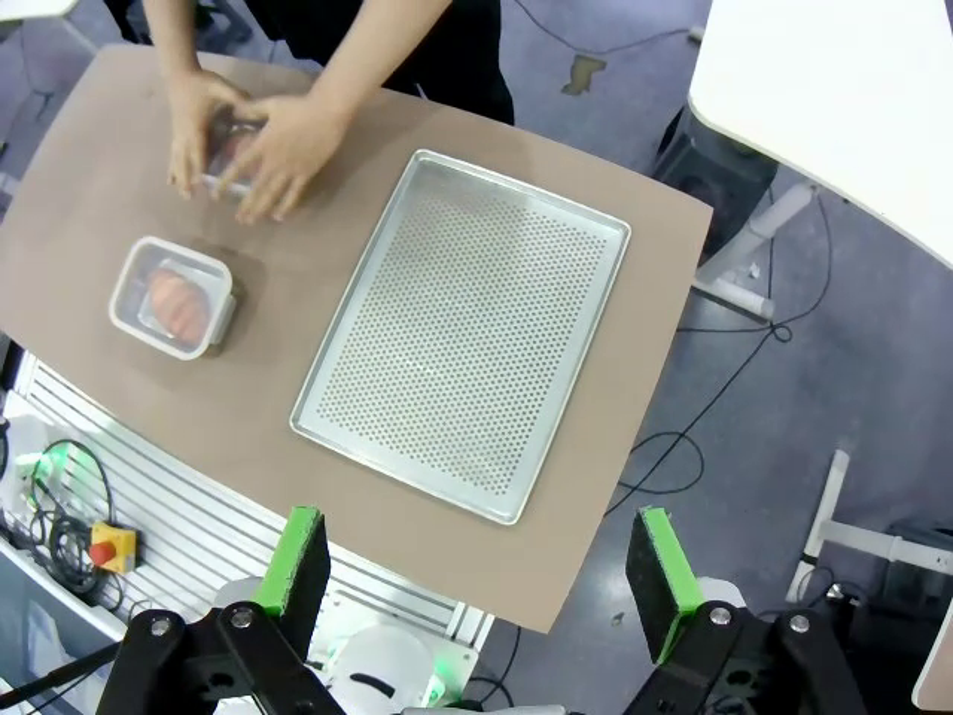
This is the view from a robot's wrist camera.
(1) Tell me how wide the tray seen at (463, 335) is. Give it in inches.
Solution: 12.2 in
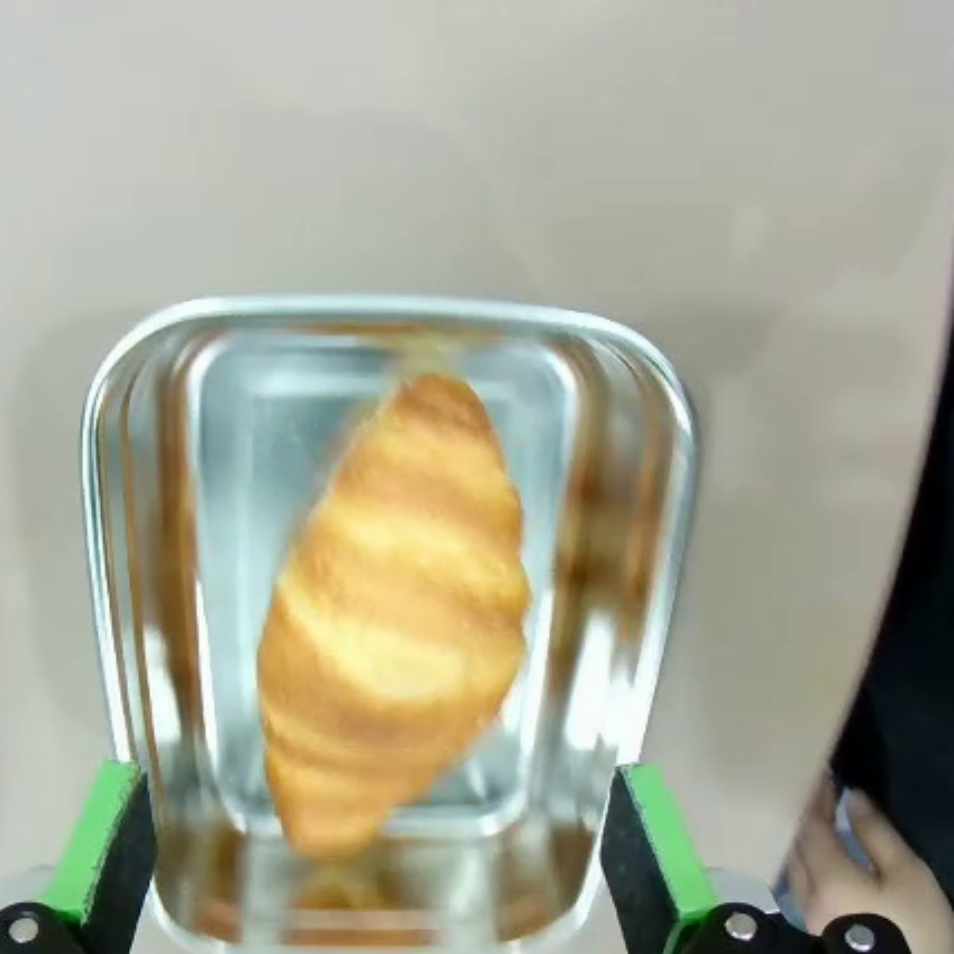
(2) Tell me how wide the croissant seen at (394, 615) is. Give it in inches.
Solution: 2.5 in
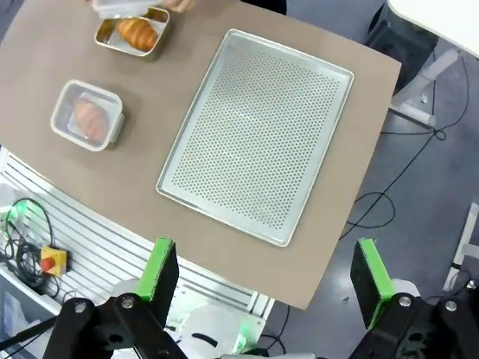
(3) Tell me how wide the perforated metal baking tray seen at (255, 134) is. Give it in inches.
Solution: 12.1 in
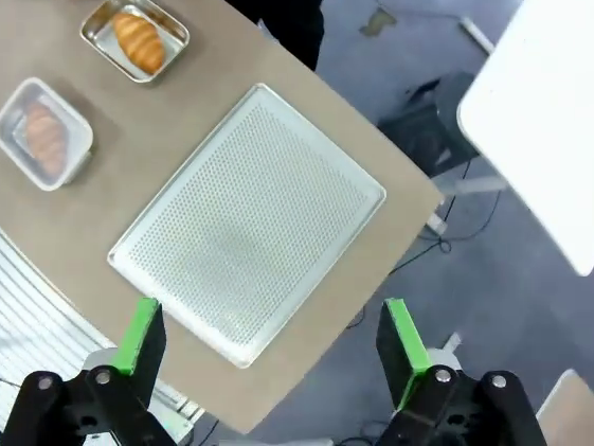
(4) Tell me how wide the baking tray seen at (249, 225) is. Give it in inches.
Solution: 16.1 in
